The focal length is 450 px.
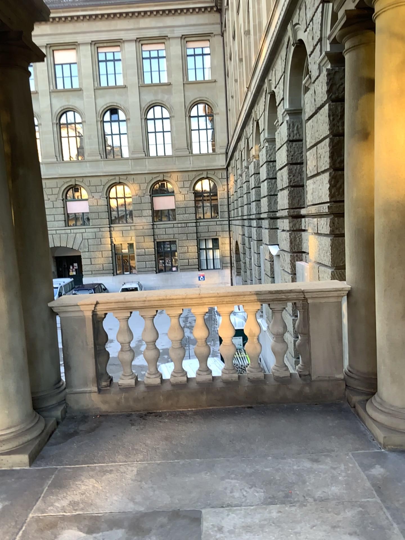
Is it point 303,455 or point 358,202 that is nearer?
point 303,455

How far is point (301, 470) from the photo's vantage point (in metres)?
2.79

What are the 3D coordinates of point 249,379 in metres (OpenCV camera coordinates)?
(0.41, 1.00, 3.88)

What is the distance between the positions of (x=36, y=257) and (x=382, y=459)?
2.97 meters

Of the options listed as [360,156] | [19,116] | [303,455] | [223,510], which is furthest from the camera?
[19,116]

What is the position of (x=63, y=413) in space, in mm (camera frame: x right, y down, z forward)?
(-1163, 1256, 3766)

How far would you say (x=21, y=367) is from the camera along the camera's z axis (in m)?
3.23

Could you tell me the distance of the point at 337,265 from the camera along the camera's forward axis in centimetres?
382

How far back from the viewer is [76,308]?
370cm

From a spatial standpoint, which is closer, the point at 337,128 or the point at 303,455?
the point at 303,455

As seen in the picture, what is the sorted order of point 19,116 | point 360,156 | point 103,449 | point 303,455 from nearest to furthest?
point 303,455
point 103,449
point 360,156
point 19,116

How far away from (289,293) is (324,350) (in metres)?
0.58

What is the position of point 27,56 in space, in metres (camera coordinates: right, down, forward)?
(-1.42, -1.69, 3.65)

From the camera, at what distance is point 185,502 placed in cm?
256

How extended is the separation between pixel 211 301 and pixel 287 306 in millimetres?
674

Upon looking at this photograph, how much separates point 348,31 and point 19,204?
294 centimetres

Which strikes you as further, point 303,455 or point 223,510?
point 303,455

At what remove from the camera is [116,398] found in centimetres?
380

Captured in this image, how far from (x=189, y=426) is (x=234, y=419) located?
360 mm

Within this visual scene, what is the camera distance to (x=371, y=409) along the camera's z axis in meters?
3.23

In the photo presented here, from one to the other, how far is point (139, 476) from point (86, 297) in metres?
1.51

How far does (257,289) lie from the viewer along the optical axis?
3830mm

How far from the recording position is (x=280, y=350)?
393 cm
